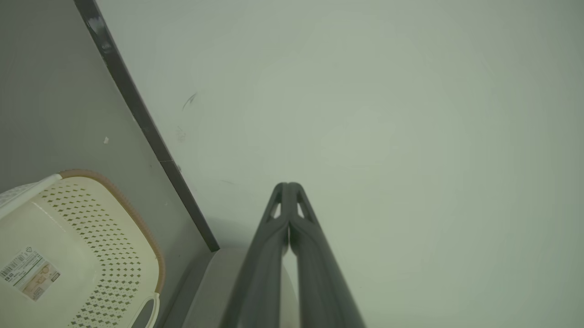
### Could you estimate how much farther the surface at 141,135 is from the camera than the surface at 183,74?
by 8.7 centimetres

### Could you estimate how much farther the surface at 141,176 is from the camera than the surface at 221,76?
by 8.4 centimetres

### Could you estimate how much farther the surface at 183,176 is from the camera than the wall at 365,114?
by 16.6 centimetres

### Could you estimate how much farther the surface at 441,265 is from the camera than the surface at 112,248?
by 32.0 centimetres

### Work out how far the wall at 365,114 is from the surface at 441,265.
Best guess: 61.6 centimetres.

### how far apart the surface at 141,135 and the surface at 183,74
About 21.8 centimetres.

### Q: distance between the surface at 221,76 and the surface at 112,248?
approx 40.7 centimetres

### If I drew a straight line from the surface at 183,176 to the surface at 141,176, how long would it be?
It comes to 11.5 centimetres.

